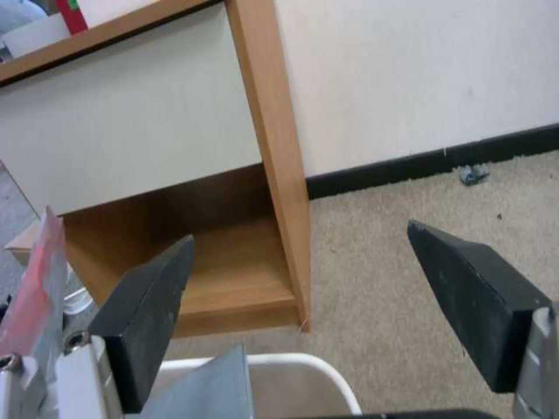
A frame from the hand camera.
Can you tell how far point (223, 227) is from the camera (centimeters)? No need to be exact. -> About 70 cm from the camera.
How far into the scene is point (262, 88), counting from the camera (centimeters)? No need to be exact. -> Point (262, 88) sits about 39 cm away.
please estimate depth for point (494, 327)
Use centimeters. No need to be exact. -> Around 8 cm.
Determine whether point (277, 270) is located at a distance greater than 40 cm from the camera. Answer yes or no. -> Yes
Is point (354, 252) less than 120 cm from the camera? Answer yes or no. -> Yes
